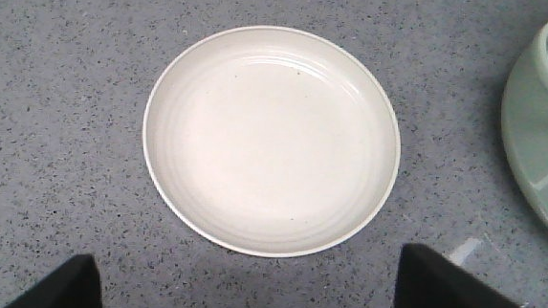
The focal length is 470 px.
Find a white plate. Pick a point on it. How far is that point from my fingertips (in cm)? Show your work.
Where the fingertips would meet: pixel (248, 280), depth ≈ 12.0 cm
White plate: pixel (272, 141), depth ≈ 37.8 cm
Ahead = object depth − fingertip depth = 37.8 − 12.0 = 25.8 cm
Right of the fingertips ≈ 2.0 cm
Down from the fingertips ≈ -4.7 cm
Straight-line distance = √(ahead² + right² + down²) = √(25.8² + 2.0² + (-4.7)²) = 26.3 cm
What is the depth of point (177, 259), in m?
0.345
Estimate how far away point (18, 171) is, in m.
0.365
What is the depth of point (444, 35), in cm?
44.9
